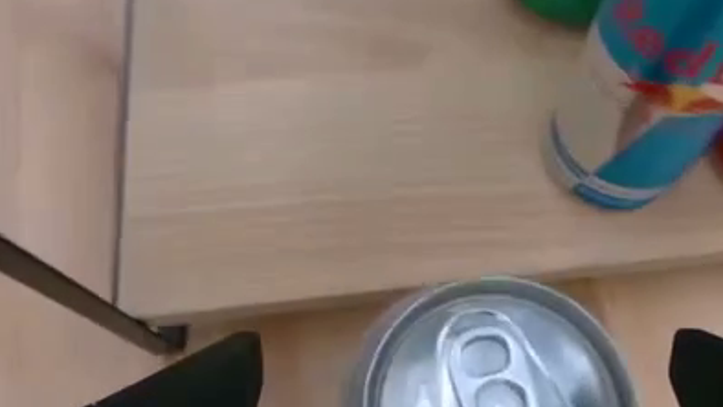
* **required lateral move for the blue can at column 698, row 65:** right
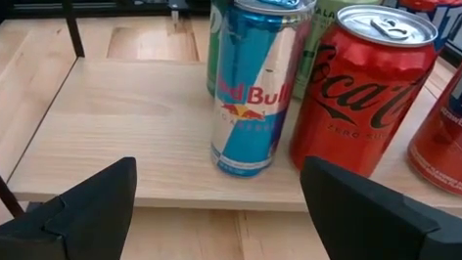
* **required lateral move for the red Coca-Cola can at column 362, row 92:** right
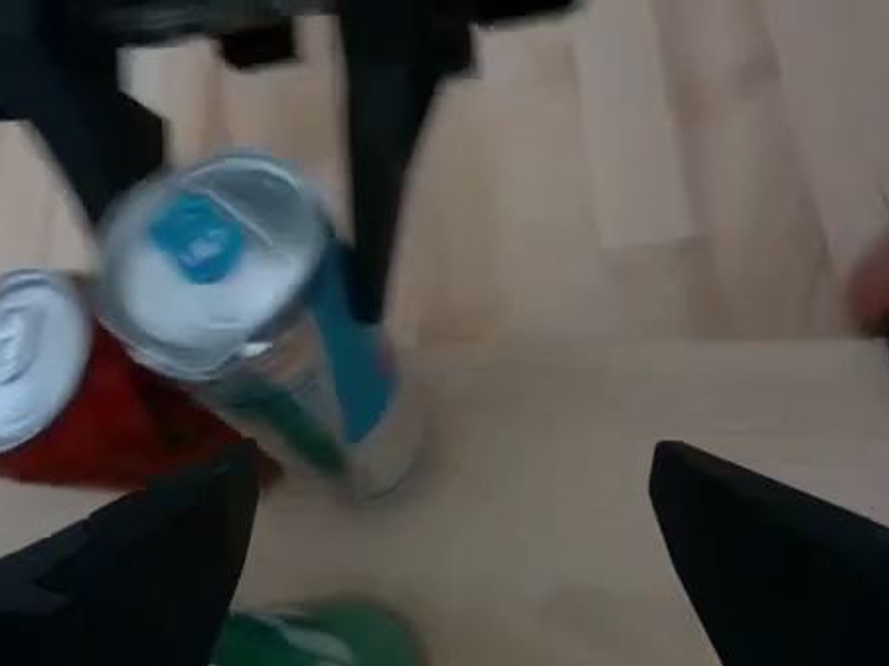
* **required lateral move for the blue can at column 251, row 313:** left
